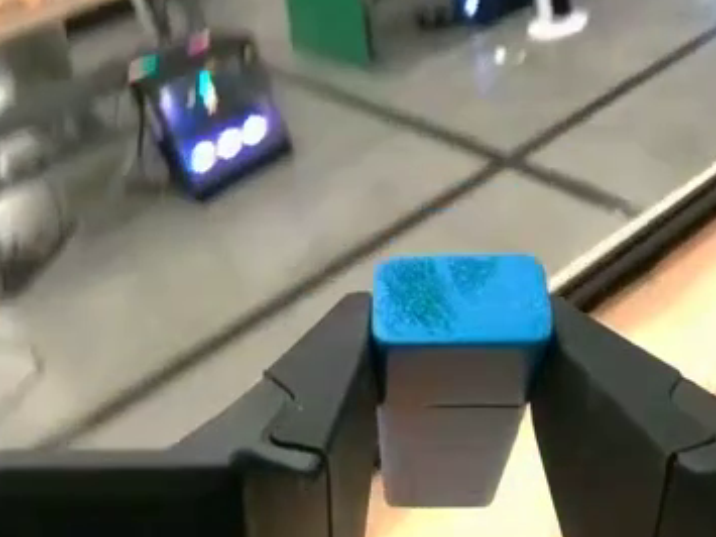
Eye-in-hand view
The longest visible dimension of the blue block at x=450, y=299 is 0.025 m.
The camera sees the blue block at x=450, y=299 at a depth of 0.095 m.
